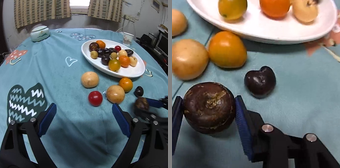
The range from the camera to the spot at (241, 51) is 15.0 centimetres.
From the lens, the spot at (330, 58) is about 18.4 centimetres away.
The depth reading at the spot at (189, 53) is 13.4 centimetres.
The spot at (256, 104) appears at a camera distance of 15.3 centimetres.
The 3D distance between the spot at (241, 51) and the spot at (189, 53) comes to 5.2 centimetres.
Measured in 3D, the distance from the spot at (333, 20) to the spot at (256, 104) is 16.3 centimetres.
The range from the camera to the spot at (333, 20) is 18.8 centimetres.
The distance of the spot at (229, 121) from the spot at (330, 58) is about 15.3 centimetres.
